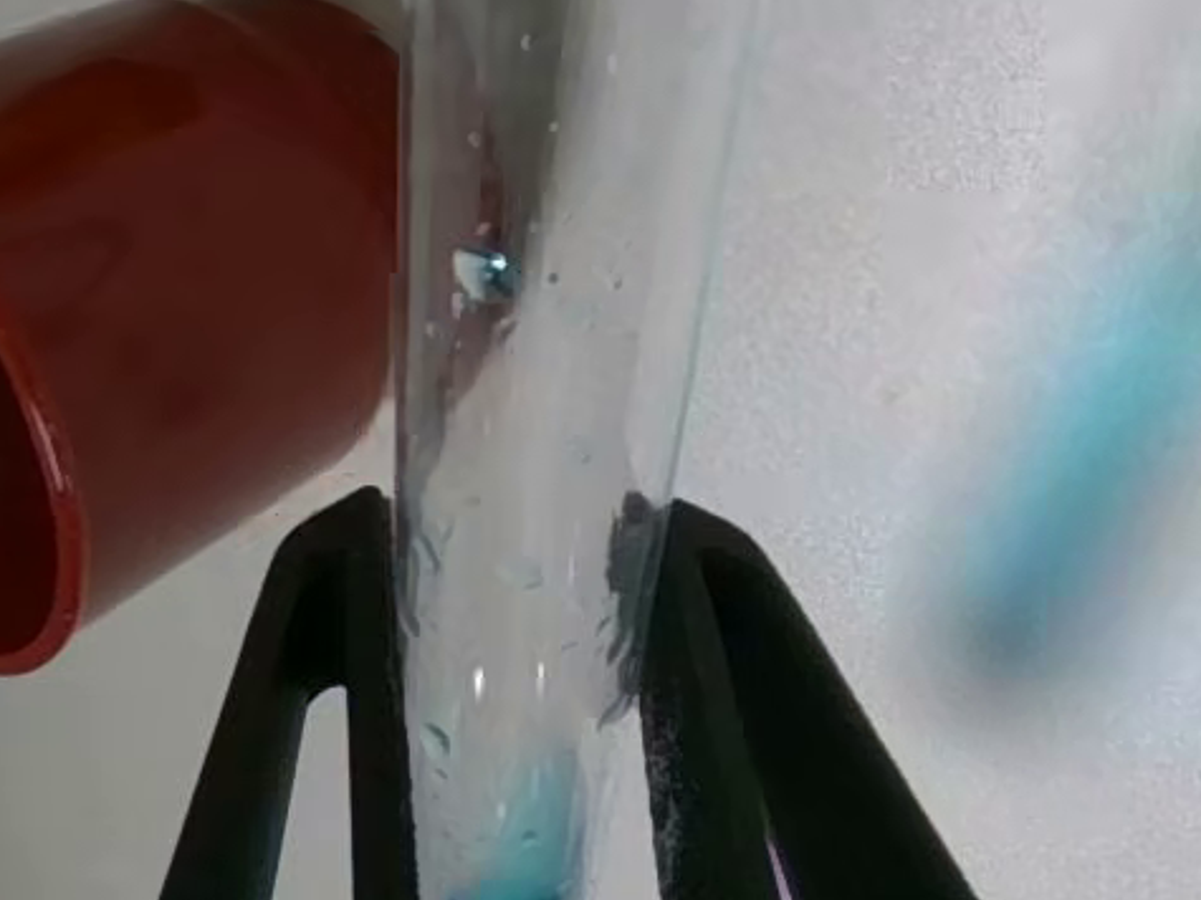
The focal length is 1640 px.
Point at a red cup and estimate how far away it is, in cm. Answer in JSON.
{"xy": [112, 221], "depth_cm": 20.5}
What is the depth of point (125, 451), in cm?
20.5
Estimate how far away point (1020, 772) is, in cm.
23.8
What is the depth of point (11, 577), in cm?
24.9
